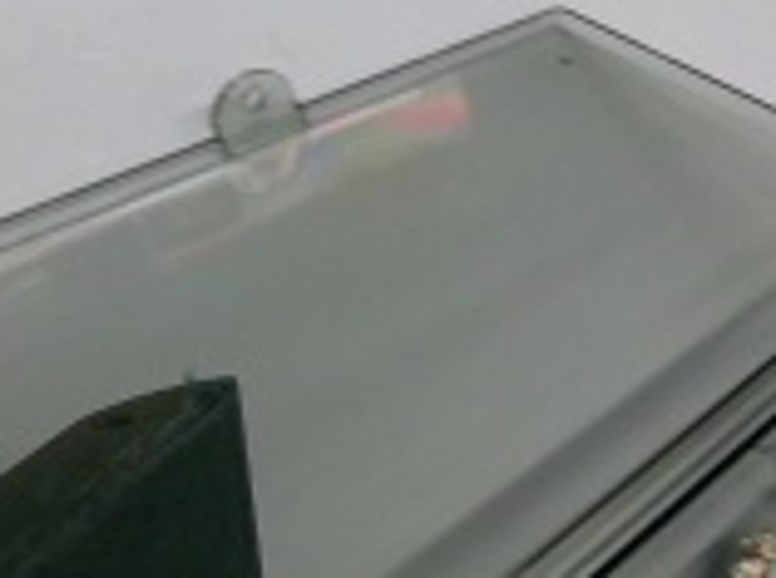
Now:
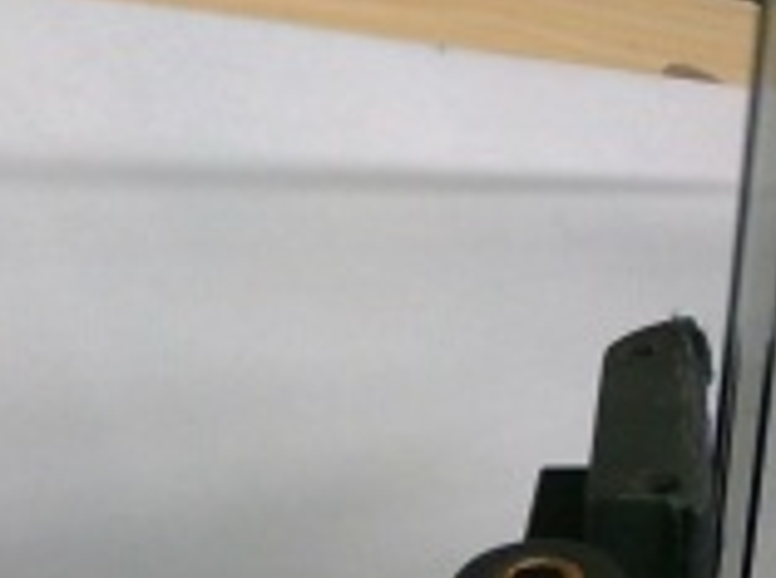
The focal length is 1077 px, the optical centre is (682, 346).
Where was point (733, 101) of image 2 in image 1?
out of view
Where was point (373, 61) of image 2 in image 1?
out of view
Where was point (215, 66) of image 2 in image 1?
out of view
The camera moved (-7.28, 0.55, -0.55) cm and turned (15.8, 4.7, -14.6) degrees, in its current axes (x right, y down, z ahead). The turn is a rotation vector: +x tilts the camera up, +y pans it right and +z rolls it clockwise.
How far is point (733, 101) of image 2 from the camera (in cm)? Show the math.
In image 1: out of view, so can't triangulate
Depth: about 36.5 cm
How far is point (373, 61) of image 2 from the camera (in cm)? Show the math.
In image 1: out of view, so can't triangulate
Depth: about 25.6 cm
